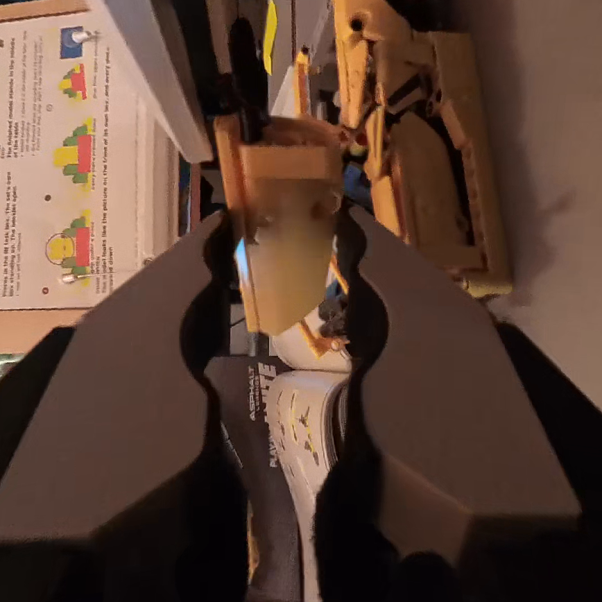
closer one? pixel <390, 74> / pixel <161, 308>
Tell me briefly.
Going with pixel <161, 308>.
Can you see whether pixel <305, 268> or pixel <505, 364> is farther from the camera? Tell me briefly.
It's pixel <305, 268>.
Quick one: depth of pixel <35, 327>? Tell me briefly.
That's 51.0 cm.
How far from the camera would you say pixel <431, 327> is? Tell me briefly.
It's roughly 9.4 cm from the lens.
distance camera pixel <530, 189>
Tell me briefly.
Close to 17.8 cm.
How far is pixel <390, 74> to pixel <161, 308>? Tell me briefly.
Somewhere around 14.3 cm.
